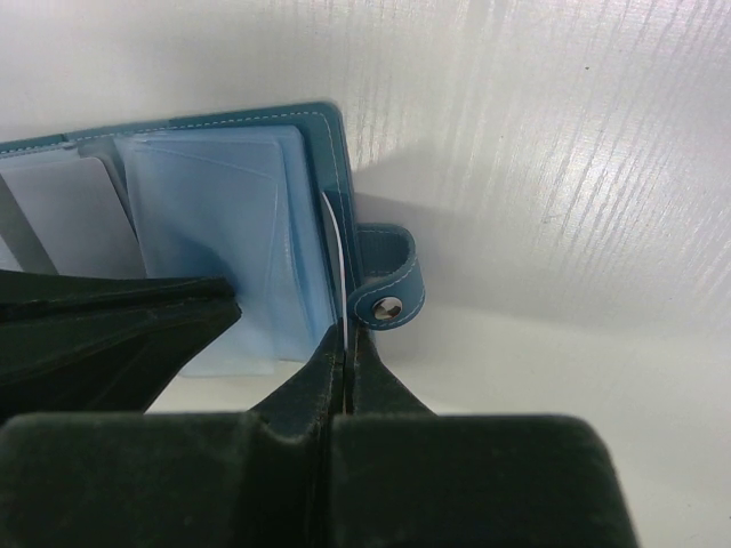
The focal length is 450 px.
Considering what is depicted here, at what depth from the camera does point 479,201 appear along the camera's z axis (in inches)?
5.67

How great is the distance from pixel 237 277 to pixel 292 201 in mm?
42

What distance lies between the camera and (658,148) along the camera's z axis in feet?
0.411

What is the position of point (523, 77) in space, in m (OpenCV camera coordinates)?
(0.043, -0.055, 0.123)

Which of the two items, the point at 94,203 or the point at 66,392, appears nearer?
the point at 66,392

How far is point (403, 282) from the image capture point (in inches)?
5.68

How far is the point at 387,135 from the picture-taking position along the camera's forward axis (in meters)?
0.139

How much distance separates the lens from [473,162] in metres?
0.138

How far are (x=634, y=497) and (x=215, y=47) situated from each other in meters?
0.246

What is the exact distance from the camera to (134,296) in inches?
5.69

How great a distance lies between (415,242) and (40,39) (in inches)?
5.56

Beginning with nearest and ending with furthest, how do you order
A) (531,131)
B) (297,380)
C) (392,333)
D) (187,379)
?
(297,380)
(531,131)
(392,333)
(187,379)

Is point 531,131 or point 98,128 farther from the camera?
point 98,128

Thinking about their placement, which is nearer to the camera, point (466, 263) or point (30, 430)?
point (30, 430)

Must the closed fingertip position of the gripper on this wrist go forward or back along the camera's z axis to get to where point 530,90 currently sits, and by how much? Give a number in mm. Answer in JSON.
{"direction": "back", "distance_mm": 24}

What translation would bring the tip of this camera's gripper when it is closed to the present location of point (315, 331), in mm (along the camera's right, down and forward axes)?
(-15, 3, 33)

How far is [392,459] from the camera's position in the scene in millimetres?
32

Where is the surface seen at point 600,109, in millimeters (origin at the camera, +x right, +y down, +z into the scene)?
(64, -46, 123)

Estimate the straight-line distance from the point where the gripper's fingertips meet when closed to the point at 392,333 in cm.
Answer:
3.5

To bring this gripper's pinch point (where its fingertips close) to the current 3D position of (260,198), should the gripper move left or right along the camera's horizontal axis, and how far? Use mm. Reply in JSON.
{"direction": "left", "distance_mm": 31}

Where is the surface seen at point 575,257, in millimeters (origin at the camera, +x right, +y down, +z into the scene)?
(68, -6, 147)

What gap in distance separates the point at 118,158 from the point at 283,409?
0.421ft

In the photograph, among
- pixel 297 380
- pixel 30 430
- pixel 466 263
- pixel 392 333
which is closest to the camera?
pixel 30 430

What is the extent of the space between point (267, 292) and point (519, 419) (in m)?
0.149

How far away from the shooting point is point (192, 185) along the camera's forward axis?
0.156 m

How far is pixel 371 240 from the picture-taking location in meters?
0.157

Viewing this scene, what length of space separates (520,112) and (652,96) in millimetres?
34
